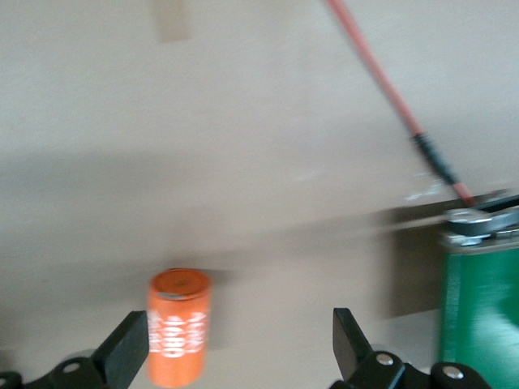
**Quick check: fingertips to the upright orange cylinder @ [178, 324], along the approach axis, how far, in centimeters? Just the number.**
6.4

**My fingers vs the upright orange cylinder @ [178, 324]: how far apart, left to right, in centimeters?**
left: 5.1

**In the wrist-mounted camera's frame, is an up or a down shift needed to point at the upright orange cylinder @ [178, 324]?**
down

